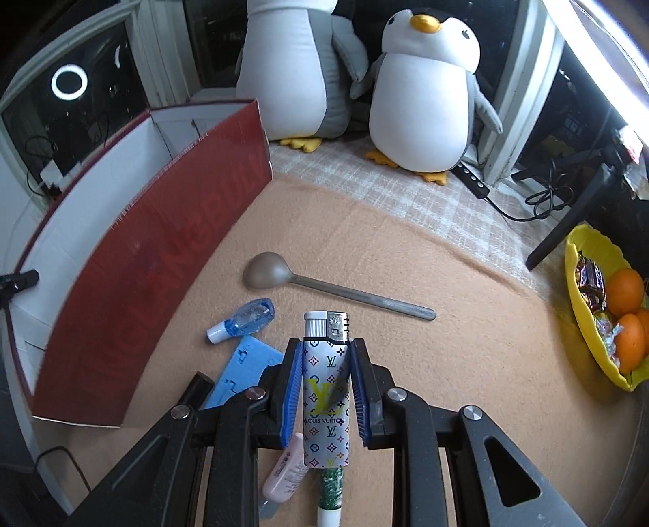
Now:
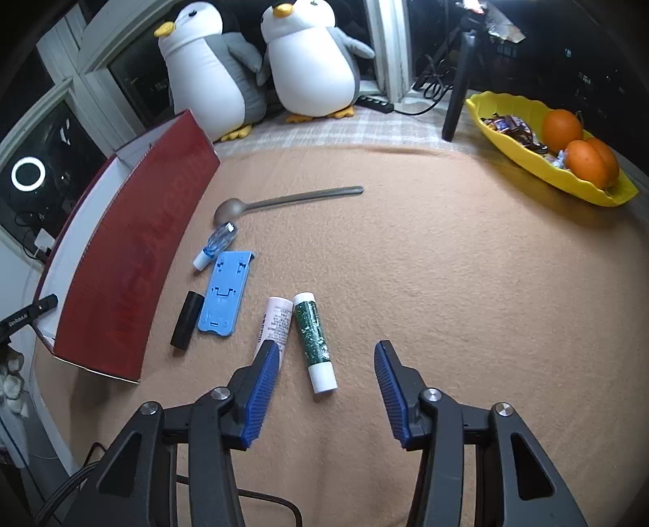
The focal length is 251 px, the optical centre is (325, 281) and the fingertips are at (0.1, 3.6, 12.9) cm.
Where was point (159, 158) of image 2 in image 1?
[203, 156]
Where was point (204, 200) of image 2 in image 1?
[239, 229]
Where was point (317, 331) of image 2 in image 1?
[339, 484]
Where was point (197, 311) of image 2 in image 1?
[202, 398]
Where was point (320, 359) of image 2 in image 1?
[333, 506]
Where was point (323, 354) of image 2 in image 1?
[337, 503]
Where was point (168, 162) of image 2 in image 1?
[212, 164]
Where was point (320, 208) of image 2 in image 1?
[381, 324]
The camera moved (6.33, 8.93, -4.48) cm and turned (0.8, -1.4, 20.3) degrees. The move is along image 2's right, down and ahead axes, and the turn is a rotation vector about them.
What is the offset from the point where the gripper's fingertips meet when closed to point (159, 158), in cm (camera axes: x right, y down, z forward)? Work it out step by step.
Match in image 1: (203, 156)
Lens distortion: too large to triangulate
Depth by eye ~ 20.5 cm
Right of the camera ~ -18.3 cm
Down from the camera ~ -13.5 cm
From the fingertips = (right, down, depth) - fingertips = (-18.3, -13.5, 20.5) - (0.1, 3.6, 12.9) = (-18.4, -17.1, 7.6) cm
Between the fingers? no
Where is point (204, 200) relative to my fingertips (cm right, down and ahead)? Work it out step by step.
Match in image 1: (239, 229)
Lens distortion: too large to triangulate
Depth by eye ~ 28.6 cm
Right of the camera ~ -15.7 cm
Down from the camera ~ -10.6 cm
From the fingertips = (right, down, depth) - fingertips = (-15.7, -10.6, 28.6) - (0.1, 3.6, 12.9) = (-15.8, -14.2, 15.7) cm
Between the fingers? no
